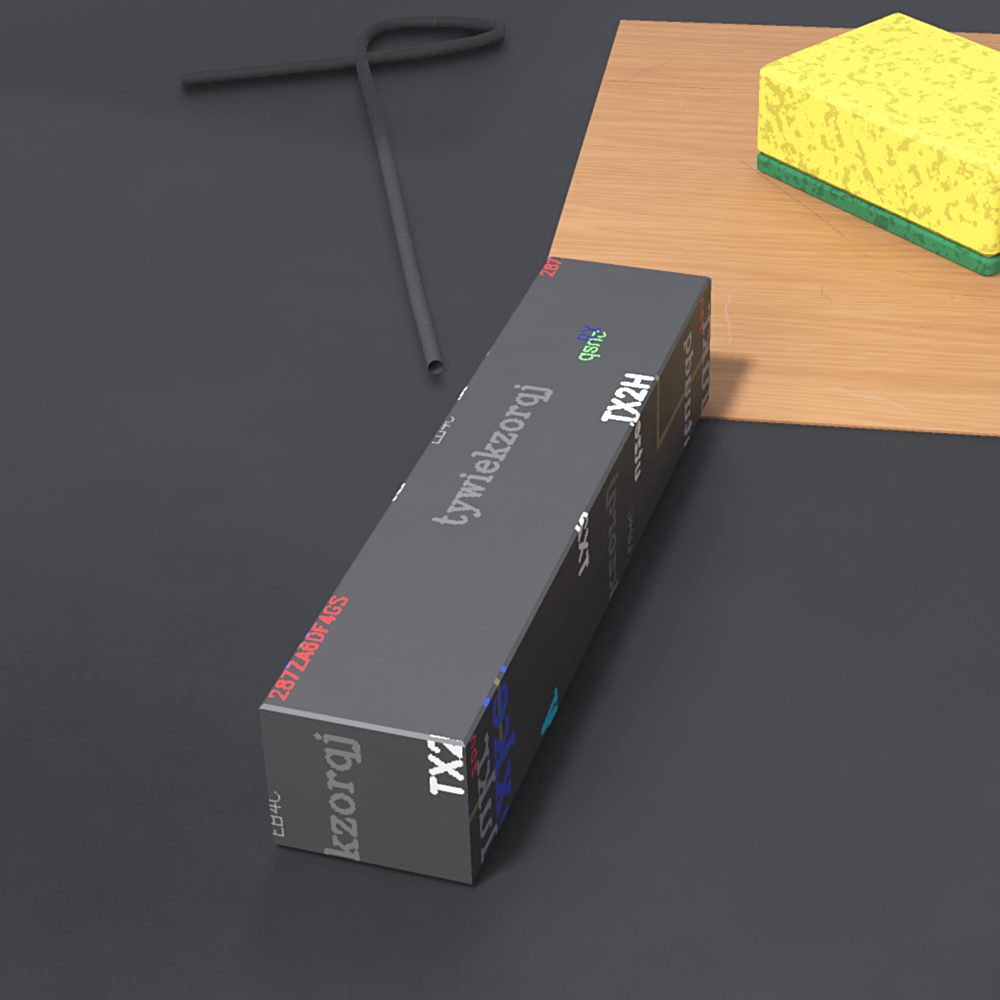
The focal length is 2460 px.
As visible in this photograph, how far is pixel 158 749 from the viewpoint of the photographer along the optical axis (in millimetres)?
554

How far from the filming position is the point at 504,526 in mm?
554

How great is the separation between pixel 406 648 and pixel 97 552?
131 millimetres

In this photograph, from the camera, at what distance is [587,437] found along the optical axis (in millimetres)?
583

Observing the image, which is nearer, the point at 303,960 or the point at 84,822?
the point at 303,960

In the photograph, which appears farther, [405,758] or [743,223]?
[743,223]

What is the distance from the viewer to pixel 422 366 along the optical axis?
27.14 inches

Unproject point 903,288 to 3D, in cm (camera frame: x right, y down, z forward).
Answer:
(11.8, -6.2, 71.6)

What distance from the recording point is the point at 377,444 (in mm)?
656

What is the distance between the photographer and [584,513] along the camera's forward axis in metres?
0.557

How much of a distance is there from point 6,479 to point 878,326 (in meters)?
0.247

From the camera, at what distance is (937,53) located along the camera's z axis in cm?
76.6

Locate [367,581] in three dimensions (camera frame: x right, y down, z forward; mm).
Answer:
(-29, 18, 538)

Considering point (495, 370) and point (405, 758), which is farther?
point (495, 370)

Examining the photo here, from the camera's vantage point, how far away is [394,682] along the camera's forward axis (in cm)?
50.8

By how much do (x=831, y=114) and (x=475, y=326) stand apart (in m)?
0.132

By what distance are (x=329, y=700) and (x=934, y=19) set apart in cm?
47.1
